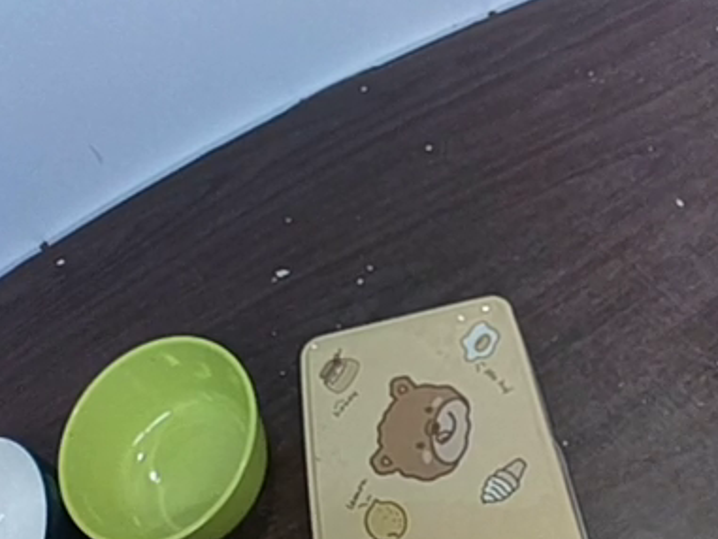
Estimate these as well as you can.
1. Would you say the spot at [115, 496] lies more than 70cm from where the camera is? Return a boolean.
False
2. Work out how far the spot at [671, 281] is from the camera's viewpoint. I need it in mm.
About 315mm
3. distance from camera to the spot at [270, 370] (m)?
About 0.36m
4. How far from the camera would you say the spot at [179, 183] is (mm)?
About 511mm
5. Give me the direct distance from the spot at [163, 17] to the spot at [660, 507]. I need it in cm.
About 47cm
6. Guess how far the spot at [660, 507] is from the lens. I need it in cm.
About 24cm
